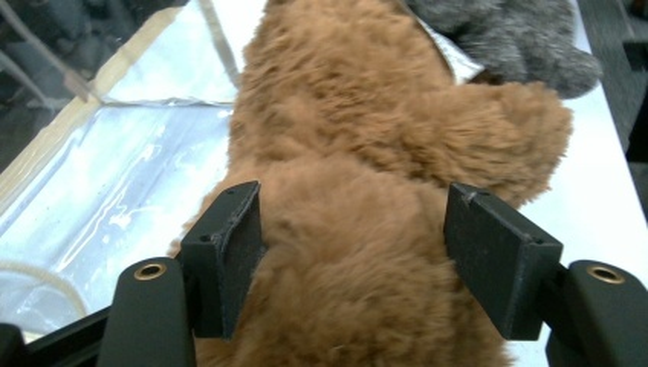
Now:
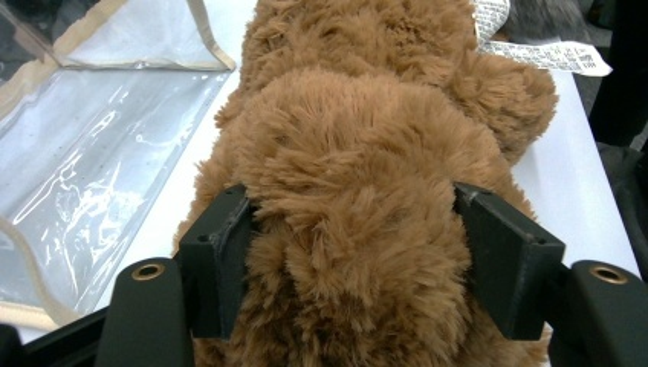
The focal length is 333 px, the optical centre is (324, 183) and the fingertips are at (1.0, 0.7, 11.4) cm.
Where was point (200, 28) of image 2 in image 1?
[228, 70]
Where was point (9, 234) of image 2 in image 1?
[55, 284]
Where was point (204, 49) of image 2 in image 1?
[231, 88]
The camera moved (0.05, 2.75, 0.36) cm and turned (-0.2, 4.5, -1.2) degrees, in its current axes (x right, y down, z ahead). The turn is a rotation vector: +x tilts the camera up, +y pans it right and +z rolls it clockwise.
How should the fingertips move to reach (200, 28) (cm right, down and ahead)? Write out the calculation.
Same point in image 1: (228, 70)
Lens distortion: small
With the camera's turn undone = (228, 70) rotated by (0.2, -4.5, 1.2) degrees = (201, 63)
Disparity in y = 63 − 28 = 35 px
Pixels from centre = 63 − 183 = -120 px
Depth = (focal length × move down − pixels from centre × move ahead) ÷ disparity = (333 × 2.75 − (-120) × 0.36) ÷ 35 = (915.75 − (-43.2)) ÷ 35 = 958.95 ÷ 35 = 27.4 cm
Right of the camera = (x − centre x) × depth ÷ focal length = (200 − 324) × 27.4 ÷ 333 = -10.2 cm
Down from the camera = (y − centre y) × depth ÷ focal length = (28 − 183) × 27.4 ÷ 333 = -12.8 cm
From the fingertips = (right, down, depth) − fingertips = (-10.2, -12.8, 27.4) − (1.0, 0.7, 11.4) = (-11.2, -13.5, 16.0) cm
Would closing now pinch that exact spot? no
